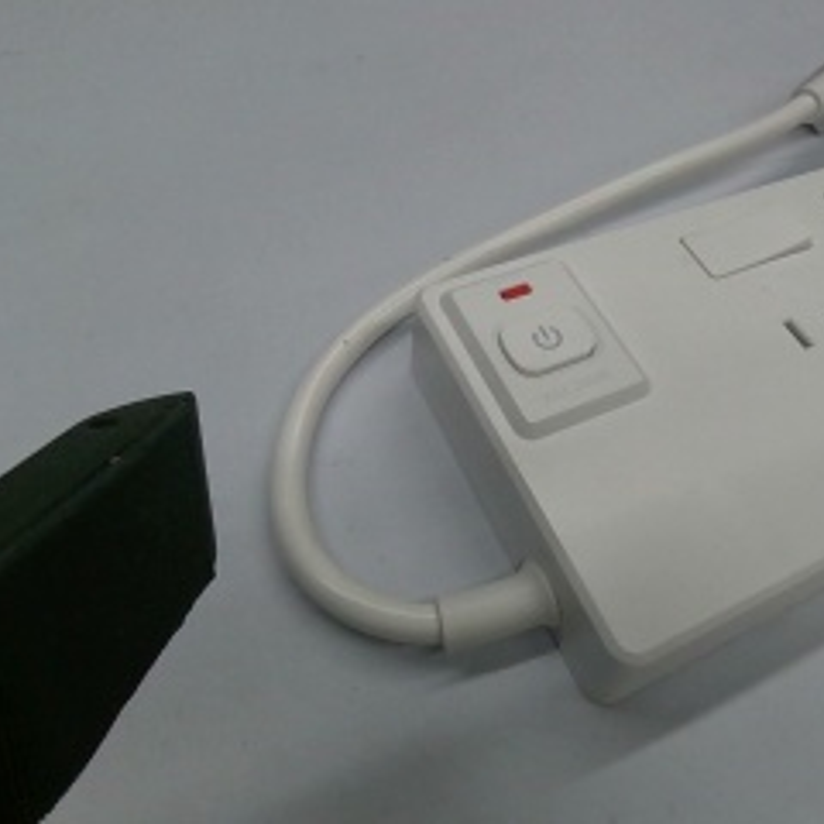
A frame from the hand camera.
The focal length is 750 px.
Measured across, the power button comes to 19 millimeters.
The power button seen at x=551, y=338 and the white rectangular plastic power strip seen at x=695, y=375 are 30 millimeters apart.
